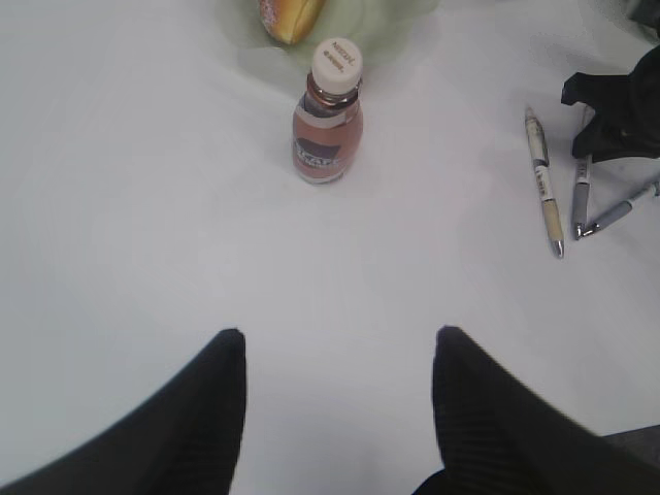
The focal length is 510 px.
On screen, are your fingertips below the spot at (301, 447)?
no

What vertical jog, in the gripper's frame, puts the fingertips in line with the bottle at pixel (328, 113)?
2.2 cm up

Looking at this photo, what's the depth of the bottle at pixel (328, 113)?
roughly 35.4 cm

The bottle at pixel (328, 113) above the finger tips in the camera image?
yes

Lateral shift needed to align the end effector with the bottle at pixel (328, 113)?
0.5 cm to the left

